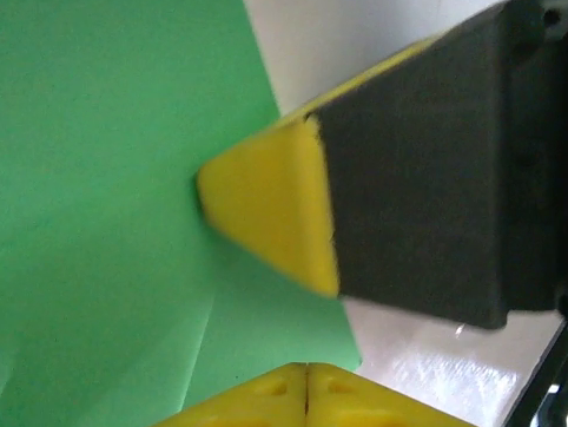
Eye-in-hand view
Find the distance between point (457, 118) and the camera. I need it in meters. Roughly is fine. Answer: About 0.08 meters.
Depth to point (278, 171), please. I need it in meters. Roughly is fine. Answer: About 0.09 meters.
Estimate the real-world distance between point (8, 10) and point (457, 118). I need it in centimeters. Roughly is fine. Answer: About 8 centimeters.
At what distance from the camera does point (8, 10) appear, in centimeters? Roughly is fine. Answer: About 8 centimeters.
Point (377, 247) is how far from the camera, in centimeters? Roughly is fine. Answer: About 9 centimeters.
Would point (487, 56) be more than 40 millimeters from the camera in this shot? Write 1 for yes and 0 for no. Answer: 1
